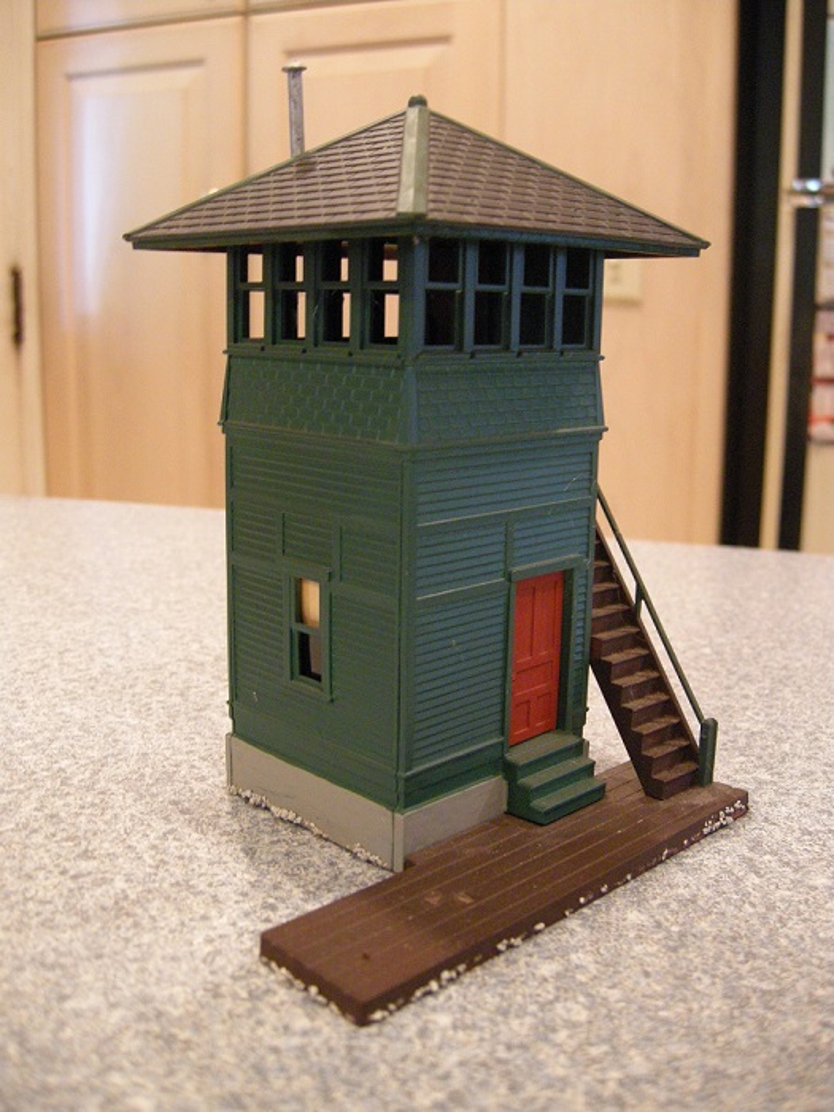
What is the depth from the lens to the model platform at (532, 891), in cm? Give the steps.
Opposite edges: (308, 986), (719, 784)
Actual span parallel to the image plane ≈ 6.3 cm
Span in pixels = √((719 - 308)² + (986 - 784)²) = 458 px
Focal length ≈ 1120 px
Depth = focal length × actual span / span in pixels = 1120 × 6.3 / 458 = 15.4 cm
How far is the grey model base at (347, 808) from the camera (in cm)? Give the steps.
Opposite edges: (227, 771), (504, 813)
Actual span parallel to the image plane ≈ 4.4 cm
Span in pixels = √((504 - 227)² + (813 - 771)²) = 280 px
Depth = focal length × actual span / span in pixels = 1120 × 4.4 / 280 = 17.6 cm
